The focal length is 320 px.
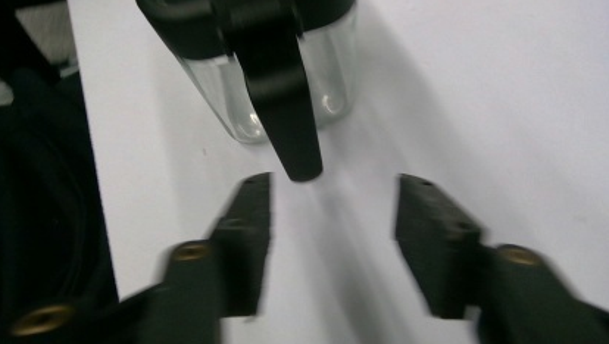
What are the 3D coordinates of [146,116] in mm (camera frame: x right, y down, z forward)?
(-95, -33, 191)

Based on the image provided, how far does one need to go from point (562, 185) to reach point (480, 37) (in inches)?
3.66

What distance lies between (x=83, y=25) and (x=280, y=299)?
23.9 cm

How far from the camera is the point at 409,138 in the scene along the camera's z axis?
0.166m

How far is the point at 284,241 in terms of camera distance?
0.505 ft

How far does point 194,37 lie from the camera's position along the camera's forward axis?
0.101 m

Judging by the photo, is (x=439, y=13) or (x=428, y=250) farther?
(x=439, y=13)

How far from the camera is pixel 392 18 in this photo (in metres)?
0.194

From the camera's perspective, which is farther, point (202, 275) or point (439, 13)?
point (439, 13)

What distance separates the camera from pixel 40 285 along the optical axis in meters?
0.242

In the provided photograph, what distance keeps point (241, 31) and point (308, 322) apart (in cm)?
11.9

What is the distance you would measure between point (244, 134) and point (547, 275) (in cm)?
14.2

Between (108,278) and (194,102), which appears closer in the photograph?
(194,102)

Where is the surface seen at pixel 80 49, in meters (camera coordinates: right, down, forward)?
(-0.157, -0.086, 0.221)

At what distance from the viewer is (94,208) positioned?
0.898 ft

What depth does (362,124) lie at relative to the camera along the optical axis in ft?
0.562

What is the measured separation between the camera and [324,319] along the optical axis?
14.0 centimetres
